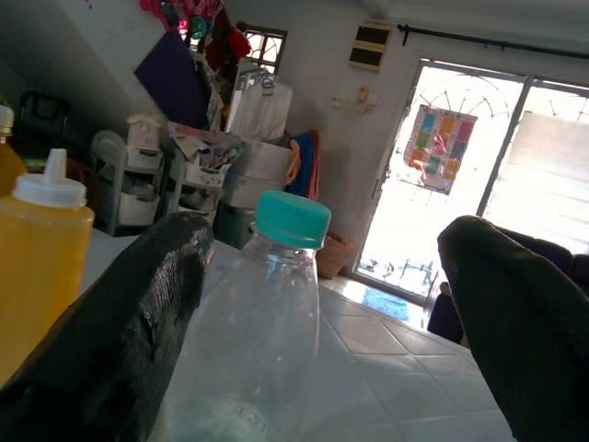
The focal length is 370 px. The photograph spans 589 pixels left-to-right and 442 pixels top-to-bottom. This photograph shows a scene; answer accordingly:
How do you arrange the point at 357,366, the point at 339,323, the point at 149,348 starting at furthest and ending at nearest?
the point at 339,323
the point at 357,366
the point at 149,348

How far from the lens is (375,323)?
616 mm

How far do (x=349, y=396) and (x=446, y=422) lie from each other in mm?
107

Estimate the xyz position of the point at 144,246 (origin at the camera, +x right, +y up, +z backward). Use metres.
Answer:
(-0.029, -0.006, -0.071)

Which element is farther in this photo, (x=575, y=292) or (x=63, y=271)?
(x=63, y=271)

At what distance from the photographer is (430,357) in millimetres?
546

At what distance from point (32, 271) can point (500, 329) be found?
0.255 metres

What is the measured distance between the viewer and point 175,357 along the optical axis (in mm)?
76

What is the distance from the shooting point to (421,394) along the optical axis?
435 millimetres

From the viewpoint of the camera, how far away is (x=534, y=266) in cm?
7.0

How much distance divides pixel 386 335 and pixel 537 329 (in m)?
0.554

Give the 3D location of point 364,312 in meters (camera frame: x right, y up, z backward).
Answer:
(0.125, -0.168, -0.655)

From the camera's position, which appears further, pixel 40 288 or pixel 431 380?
pixel 431 380

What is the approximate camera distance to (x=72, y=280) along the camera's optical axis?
0.801 ft

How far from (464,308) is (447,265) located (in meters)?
0.012

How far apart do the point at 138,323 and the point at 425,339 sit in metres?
0.633

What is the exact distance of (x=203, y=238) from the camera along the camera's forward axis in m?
0.090

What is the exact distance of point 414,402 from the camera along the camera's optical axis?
1.355ft

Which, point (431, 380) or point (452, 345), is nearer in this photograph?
point (431, 380)

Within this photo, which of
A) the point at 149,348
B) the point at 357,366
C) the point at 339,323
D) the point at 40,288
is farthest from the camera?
the point at 339,323

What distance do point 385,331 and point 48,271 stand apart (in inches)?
19.39

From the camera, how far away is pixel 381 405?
0.390m

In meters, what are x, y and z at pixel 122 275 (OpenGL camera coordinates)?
(-0.029, -0.010, -0.064)
